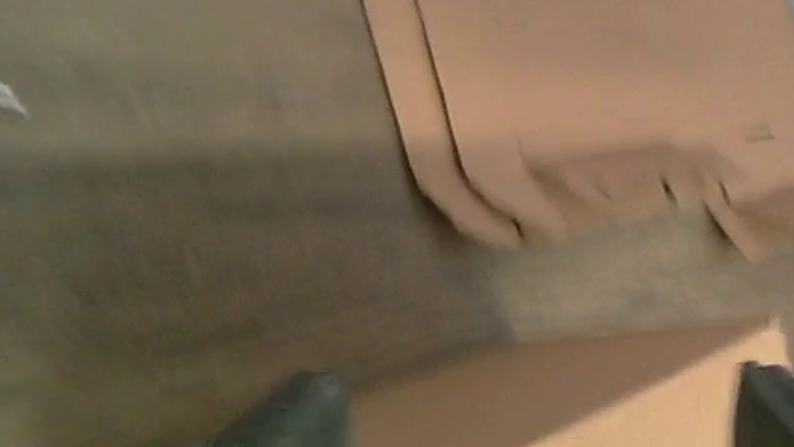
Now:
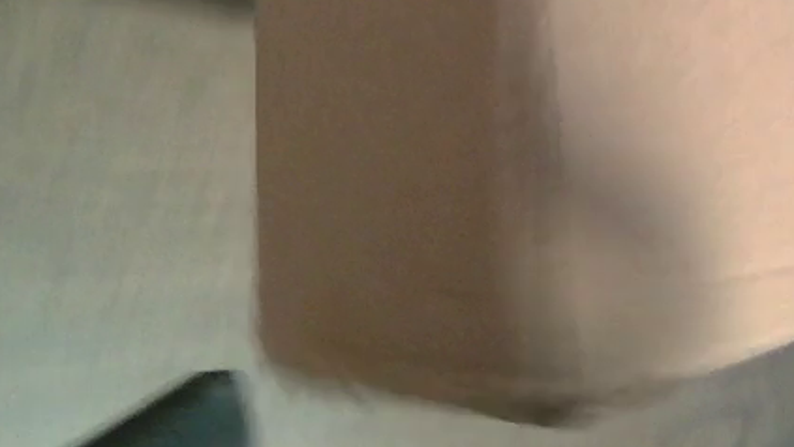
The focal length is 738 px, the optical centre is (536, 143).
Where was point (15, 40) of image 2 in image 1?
out of view
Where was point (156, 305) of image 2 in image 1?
out of view
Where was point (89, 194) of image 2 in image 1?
out of view
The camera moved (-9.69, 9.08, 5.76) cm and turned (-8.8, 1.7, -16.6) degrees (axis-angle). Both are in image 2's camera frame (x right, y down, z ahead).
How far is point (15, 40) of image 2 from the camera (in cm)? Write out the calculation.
Match in image 1: out of view, so can't triangulate
Depth ≈ 20.9 cm
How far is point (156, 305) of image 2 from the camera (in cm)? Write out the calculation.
Match in image 1: out of view, so can't triangulate
Depth ≈ 23.7 cm
